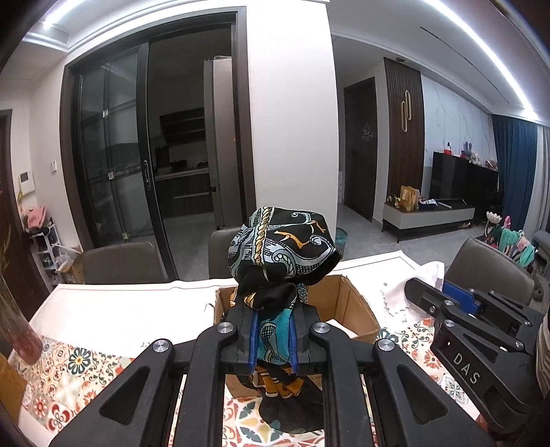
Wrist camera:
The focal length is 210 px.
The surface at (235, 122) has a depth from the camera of 1.22m.
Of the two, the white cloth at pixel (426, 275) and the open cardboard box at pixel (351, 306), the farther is the open cardboard box.
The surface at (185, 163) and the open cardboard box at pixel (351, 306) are 3.60m apart.
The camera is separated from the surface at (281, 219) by 0.12m.
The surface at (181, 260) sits 2.10m from the camera.
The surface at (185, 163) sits 3.26m from the camera.
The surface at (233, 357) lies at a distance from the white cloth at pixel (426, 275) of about 0.15m.
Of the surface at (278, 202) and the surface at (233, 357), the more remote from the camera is the surface at (278, 202).
